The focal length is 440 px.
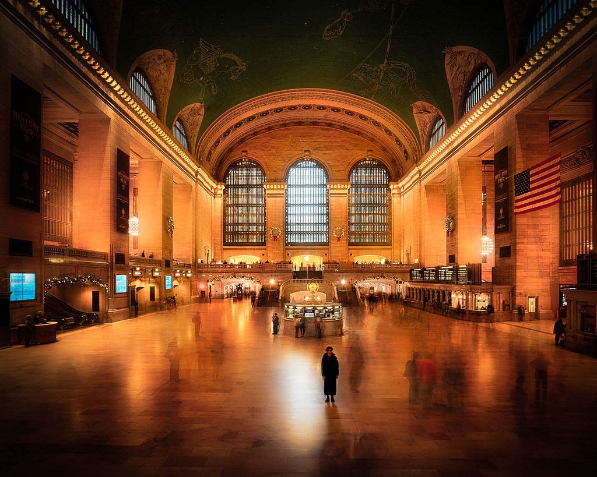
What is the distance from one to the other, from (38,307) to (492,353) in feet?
49.5

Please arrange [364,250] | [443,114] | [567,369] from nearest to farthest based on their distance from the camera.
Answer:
1. [567,369]
2. [443,114]
3. [364,250]

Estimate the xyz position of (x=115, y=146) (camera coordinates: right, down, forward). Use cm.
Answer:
(-954, -479, 2316)

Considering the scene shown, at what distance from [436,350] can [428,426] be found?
6.94 metres

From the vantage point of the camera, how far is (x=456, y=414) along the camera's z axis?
7.12m

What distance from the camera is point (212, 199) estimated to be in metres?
48.3

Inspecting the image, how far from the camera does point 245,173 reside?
50.2 meters

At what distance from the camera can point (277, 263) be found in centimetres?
4194

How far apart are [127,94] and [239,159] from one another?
86.0 ft

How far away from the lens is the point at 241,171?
165 ft

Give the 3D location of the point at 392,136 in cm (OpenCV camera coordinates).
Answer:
(932, -1016, 4431)

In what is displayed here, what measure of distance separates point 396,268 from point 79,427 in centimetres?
3602

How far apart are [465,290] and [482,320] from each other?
2899 mm

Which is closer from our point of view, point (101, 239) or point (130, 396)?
point (130, 396)

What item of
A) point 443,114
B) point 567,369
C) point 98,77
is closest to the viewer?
point 567,369

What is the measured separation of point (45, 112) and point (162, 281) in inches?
503

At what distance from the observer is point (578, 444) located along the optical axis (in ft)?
19.4

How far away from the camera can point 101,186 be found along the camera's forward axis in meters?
22.2

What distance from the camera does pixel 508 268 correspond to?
74.1 feet

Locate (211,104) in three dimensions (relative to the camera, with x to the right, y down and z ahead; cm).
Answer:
(-721, -1110, 3681)

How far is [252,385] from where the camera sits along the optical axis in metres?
8.99

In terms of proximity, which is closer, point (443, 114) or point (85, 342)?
point (85, 342)

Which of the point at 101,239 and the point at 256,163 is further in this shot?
the point at 256,163
